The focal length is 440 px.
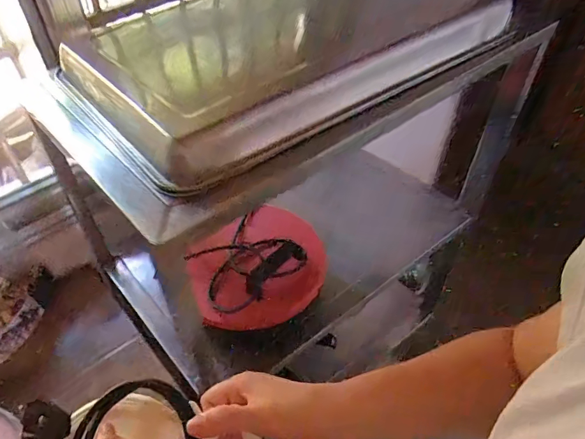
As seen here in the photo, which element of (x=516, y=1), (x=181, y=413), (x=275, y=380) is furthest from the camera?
(x=516, y=1)

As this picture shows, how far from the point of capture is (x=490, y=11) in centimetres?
66.0

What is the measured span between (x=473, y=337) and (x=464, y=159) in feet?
1.502

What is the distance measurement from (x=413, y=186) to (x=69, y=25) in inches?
25.70

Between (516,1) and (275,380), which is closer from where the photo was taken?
(275,380)

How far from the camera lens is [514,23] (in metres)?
0.674

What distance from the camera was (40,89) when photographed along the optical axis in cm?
84.4

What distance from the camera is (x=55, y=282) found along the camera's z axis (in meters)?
0.876

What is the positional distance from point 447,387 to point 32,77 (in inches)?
34.74

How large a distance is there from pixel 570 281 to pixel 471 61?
0.425 meters

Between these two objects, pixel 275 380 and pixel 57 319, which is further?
pixel 57 319

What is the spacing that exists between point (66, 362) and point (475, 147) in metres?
0.904

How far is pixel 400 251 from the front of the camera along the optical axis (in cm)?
86.3

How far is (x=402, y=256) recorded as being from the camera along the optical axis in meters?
0.866

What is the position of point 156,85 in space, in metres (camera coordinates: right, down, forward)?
(-0.340, -0.329, 1.089)

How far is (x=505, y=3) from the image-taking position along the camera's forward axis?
0.660m

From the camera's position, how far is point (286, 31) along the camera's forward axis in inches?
47.01

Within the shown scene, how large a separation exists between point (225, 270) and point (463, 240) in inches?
17.59

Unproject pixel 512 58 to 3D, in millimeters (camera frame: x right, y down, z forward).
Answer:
(309, -225, 688)

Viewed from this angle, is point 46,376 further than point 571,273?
Yes

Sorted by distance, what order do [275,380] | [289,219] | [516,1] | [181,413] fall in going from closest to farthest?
[181,413], [275,380], [516,1], [289,219]

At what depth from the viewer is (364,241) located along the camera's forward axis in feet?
2.808

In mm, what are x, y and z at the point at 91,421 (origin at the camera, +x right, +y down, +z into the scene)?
(-153, 154, 305)
